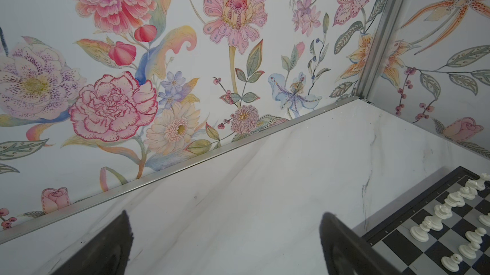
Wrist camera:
Q: In a left-right mirrored copy of this photo, which side shows the white pawn near [451, 262], right or left?
A: left
Q: Does the white pawn near [451, 262] appear somewhere other than left of the photo's centre?
A: yes
